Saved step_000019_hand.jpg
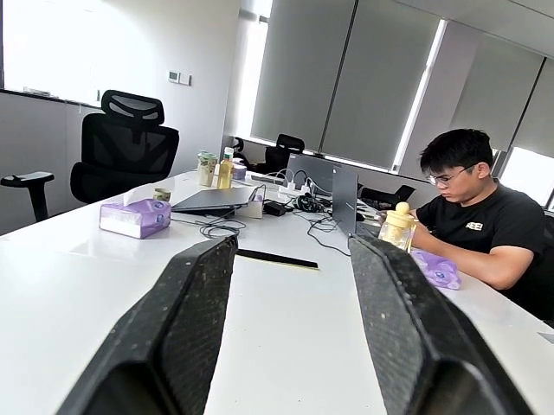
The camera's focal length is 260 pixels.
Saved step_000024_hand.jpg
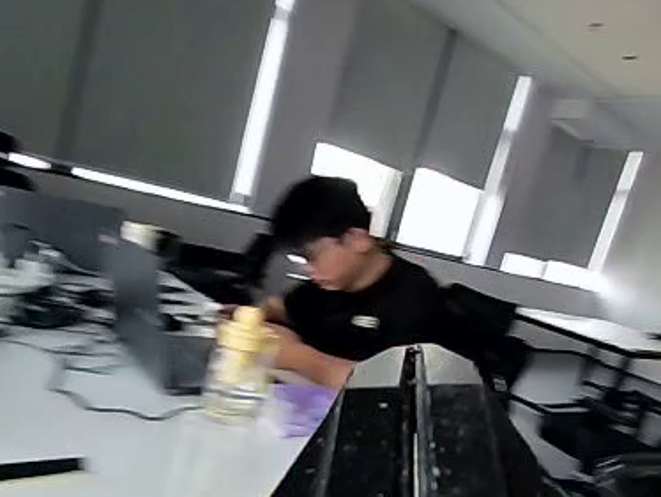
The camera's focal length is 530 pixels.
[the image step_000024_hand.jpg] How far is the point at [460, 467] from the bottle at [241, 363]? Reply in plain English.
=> The estimated distance from the bottle at [241, 363] to the point at [460, 467] is 82.8 centimetres.
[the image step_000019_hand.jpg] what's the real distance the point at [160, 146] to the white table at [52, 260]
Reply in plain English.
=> The estimated distance from the white table at [52, 260] to the point at [160, 146] is 125.8 centimetres.
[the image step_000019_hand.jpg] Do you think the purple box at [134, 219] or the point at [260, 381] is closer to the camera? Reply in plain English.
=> From the camera's viewpoint, the closer of the purple box at [134, 219] and the point at [260, 381] is the point at [260, 381].
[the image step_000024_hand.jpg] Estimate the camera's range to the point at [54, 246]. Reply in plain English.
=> The photo places the point at [54, 246] at a depth of 141.6 centimetres.
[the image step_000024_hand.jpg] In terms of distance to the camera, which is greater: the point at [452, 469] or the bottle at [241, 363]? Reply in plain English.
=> Of the point at [452, 469] and the bottle at [241, 363], the one farther from the camera is the bottle at [241, 363].
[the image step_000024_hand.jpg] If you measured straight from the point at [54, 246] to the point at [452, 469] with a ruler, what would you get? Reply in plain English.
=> The segment joining the point at [54, 246] and the point at [452, 469] has a length of 151.7 centimetres.
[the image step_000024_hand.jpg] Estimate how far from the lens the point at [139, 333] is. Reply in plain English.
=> Measured from the camera, the point at [139, 333] is 100.9 centimetres away.
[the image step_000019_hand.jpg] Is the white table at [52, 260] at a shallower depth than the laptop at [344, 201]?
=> yes
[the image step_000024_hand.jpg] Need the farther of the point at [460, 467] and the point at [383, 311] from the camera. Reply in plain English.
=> For the point at [460, 467] versus the point at [383, 311], the deeper object is the point at [383, 311].
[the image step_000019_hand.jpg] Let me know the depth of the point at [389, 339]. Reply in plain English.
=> The point at [389, 339] lies at roughly 6.5 centimetres from the camera.
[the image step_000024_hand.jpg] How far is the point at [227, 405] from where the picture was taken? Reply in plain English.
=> Along the camera's viewing axis, the point at [227, 405] is 85.4 centimetres out.
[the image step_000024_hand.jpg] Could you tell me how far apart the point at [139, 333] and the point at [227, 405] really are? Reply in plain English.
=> The distance of the point at [139, 333] from the point at [227, 405] is about 25.4 centimetres.
